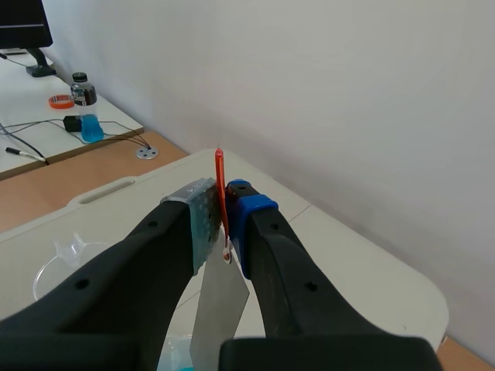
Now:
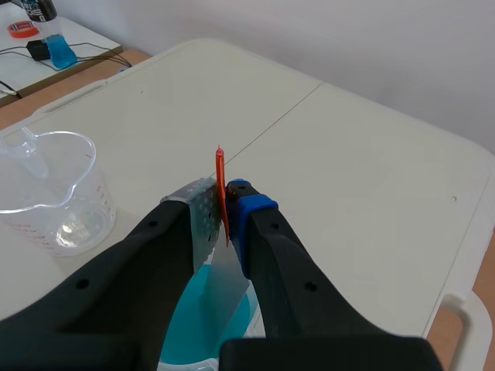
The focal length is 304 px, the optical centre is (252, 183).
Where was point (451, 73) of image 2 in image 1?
[415, 208]
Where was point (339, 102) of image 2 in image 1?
[323, 224]
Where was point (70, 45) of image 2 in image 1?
[100, 123]
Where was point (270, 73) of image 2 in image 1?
[269, 189]
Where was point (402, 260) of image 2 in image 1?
out of view
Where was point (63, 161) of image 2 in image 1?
hidden
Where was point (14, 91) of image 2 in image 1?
[43, 158]
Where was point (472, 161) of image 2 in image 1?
[425, 293]
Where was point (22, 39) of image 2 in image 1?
[59, 110]
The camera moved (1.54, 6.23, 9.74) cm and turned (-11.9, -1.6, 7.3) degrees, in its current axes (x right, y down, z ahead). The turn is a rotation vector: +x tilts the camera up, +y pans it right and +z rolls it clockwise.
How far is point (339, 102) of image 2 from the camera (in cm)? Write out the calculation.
Match in image 1: (323, 224)
Lens distortion: small
Without the rotation = (323, 224) rotated by (11.9, 1.6, -7.3) degrees = (332, 151)
Parallax in y = 151 - 102 = 49 px
Pixels from centre = 151 - 183 = -32 px
Depth = (focal length · move down - pixels from centre · move ahead) / parallax = (304 · 6.23 - (-32) · 9.74) / 49 = (1893.92 - (-311.68)) / 49 = 2205.6 / 49 = 45.0 cm
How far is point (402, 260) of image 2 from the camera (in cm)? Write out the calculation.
Match in image 1: out of view, so can't triangulate
Estimated depth ≈ 28.7 cm
